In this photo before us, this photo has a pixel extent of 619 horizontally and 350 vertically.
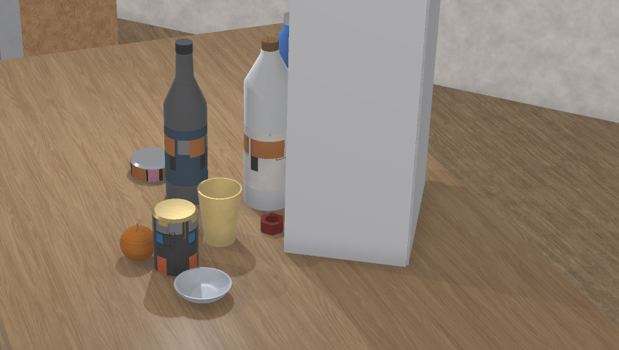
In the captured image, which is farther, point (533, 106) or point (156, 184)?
point (533, 106)

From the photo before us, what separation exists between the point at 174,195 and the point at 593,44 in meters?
2.50

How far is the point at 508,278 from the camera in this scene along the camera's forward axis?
6.693 feet

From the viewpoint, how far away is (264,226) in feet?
7.00

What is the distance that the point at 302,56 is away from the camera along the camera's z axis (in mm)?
1913

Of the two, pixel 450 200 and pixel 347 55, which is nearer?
pixel 347 55

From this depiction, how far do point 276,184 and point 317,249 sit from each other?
170mm

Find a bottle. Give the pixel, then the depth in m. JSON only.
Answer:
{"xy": [185, 130], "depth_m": 2.141}

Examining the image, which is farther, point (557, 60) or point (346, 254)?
point (557, 60)

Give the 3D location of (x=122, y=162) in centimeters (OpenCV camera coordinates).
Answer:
(-35.6, -2.4, 235.3)

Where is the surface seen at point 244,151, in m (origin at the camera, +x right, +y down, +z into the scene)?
(-0.114, -0.042, 2.182)

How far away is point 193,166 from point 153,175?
0.412 feet

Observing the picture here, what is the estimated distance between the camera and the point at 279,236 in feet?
7.00

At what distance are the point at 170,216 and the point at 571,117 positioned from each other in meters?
2.75

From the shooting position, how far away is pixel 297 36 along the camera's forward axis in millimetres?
1899

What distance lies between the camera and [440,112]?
4.44m

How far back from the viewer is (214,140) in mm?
2444

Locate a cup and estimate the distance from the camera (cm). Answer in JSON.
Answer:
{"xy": [220, 210], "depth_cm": 205.2}

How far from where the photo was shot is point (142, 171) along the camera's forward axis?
2272 millimetres
